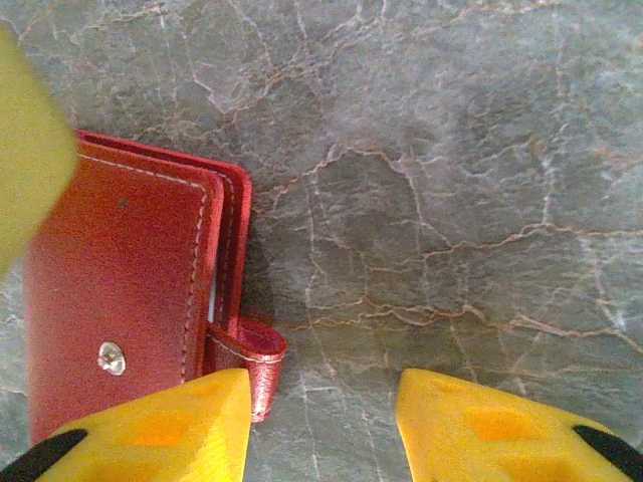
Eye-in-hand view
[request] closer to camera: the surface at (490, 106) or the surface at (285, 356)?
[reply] The surface at (490, 106).
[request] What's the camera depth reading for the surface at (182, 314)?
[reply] 9.1 cm.
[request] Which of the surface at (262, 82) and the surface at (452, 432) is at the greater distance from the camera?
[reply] The surface at (262, 82).
